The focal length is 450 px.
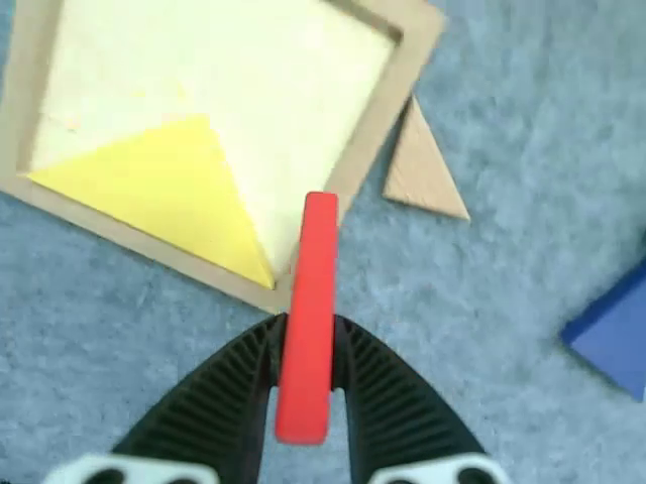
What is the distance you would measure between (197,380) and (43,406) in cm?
16.9

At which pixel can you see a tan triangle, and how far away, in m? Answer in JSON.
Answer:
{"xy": [423, 162], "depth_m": 0.157}

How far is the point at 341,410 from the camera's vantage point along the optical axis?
213 millimetres

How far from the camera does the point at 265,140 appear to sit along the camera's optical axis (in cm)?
16.2

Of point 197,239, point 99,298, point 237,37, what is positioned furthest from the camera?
point 99,298

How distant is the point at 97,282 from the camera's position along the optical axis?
0.618 ft

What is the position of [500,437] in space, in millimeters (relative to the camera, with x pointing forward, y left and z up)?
(217, -78, -92)

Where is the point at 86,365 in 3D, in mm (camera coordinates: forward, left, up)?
(205, 111, -55)

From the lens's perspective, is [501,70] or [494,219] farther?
[494,219]

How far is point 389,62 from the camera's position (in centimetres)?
15.1

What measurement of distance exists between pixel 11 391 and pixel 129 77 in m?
0.160

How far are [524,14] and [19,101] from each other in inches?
6.64

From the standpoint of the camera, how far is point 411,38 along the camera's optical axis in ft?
0.465

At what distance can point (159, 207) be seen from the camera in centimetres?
16.5

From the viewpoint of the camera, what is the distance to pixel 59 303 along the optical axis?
0.632 ft

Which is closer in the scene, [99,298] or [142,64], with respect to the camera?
[142,64]

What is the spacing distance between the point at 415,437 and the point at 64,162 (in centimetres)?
14.9

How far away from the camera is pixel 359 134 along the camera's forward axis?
0.505 feet
